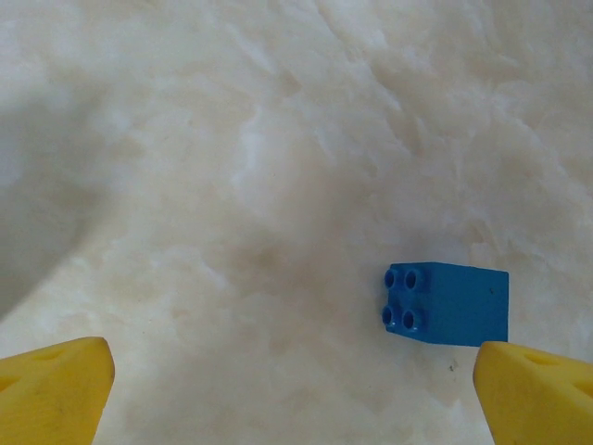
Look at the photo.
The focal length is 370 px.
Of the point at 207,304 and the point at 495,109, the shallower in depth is the point at 207,304.
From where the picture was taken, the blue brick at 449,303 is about 14.3 cm away.
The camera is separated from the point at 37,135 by 13.9 cm.
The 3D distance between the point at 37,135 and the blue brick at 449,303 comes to 17.3 cm.
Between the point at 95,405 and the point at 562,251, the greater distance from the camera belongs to the point at 562,251.
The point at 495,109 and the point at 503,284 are 10.7 cm apart.
